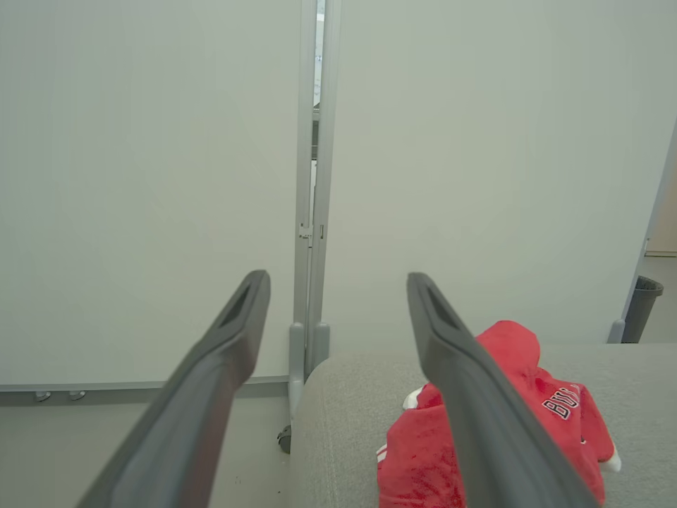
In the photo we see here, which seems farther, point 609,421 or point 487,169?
point 487,169

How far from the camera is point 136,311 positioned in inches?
31.87

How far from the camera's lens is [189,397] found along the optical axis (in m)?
0.068

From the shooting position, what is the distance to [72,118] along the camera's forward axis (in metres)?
0.680

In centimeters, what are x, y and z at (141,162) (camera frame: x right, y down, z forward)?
(-43.0, -19.9, 72.9)

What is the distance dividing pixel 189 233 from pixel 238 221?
0.377 ft

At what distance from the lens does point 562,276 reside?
990 millimetres

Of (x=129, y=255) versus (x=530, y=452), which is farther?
(x=129, y=255)

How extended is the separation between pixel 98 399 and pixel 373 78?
3.506ft

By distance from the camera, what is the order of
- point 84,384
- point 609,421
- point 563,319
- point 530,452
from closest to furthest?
1. point 530,452
2. point 609,421
3. point 84,384
4. point 563,319

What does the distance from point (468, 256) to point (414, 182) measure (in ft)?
0.828

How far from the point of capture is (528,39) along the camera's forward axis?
0.814 metres

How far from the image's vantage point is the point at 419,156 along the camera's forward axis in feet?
2.752

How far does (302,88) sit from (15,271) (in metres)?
0.769

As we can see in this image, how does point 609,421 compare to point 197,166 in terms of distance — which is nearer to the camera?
point 609,421

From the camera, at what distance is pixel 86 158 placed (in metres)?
0.705

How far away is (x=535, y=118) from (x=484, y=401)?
0.986m

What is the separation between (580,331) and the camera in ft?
3.452

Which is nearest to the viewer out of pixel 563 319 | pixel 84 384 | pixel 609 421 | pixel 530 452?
pixel 530 452

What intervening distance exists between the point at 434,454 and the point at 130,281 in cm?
77.2

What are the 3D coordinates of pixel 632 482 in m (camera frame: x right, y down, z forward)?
(0.283, 0.219, 0.325)

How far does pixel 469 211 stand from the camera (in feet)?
2.934

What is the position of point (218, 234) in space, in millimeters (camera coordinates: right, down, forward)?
(-282, -45, 802)
